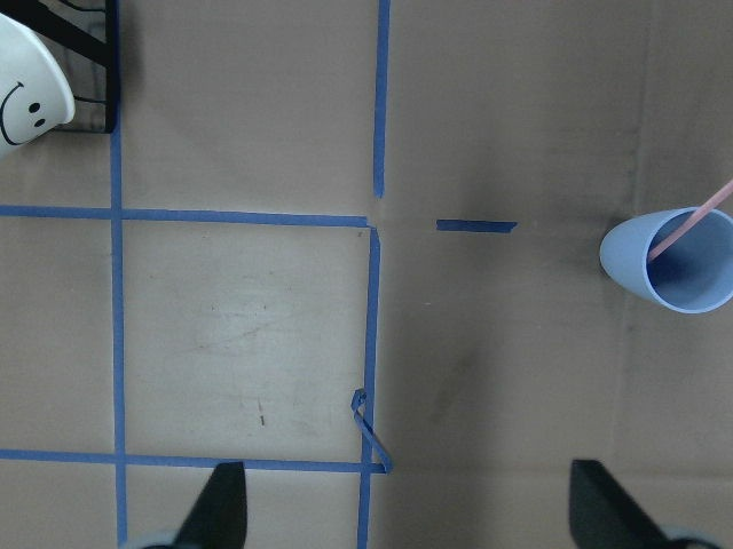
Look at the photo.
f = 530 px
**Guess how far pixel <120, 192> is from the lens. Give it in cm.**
48.5cm

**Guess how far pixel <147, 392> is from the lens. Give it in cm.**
50.7cm

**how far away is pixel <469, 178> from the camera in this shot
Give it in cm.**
48.2cm

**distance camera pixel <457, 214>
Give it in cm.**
48.6cm

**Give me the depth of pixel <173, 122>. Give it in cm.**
47.7cm

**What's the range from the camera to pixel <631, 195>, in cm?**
48.3cm

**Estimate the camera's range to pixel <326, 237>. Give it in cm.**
48.9cm

